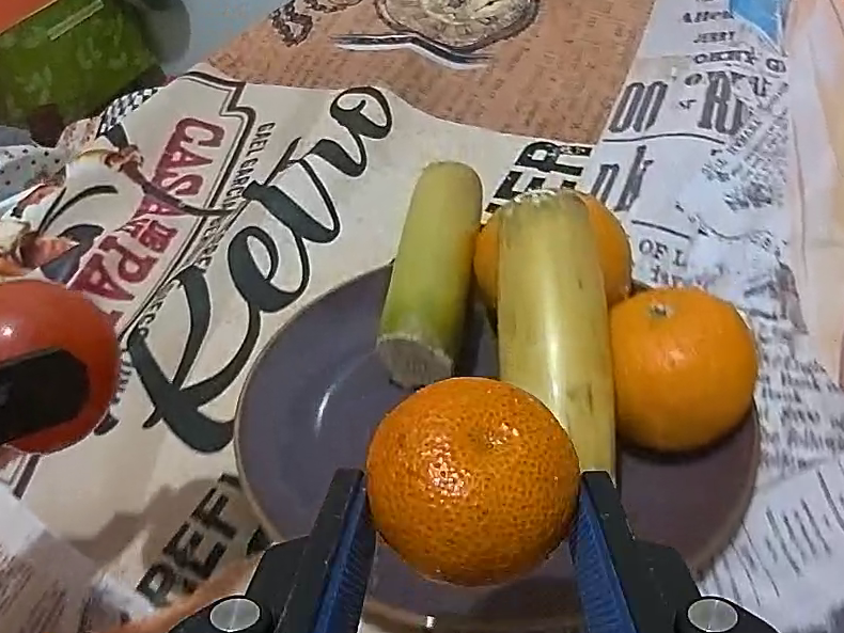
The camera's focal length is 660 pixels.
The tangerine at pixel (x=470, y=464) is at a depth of 10.2 cm.
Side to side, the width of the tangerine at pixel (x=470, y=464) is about 3.6 cm.
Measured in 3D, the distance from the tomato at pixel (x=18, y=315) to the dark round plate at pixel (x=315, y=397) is 13.3 cm.
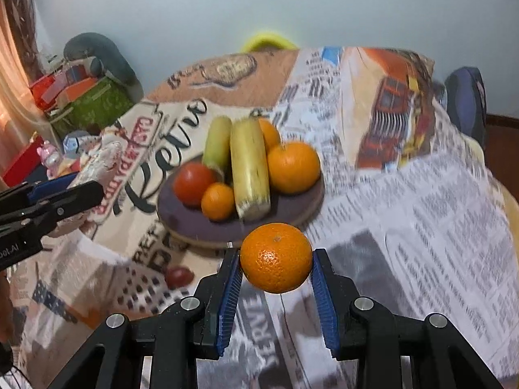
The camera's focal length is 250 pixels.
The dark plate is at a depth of 25.1 cm.
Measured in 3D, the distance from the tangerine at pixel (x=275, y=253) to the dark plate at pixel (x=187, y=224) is 17.3 cm.
